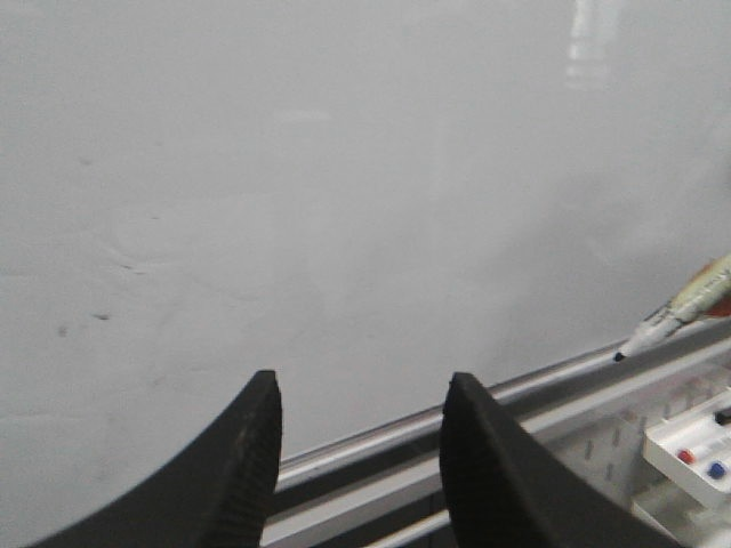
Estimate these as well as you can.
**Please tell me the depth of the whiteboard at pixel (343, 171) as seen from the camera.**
12.3 inches.

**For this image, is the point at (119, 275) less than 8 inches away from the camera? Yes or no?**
No.

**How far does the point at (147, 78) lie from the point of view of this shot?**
9.9 inches.

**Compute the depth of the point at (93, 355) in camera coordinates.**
10.9 inches.

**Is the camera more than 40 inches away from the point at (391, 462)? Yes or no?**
No.

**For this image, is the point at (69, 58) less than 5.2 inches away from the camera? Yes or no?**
No.

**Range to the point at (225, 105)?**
10.6 inches.

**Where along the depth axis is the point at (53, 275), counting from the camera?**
10.1 inches.

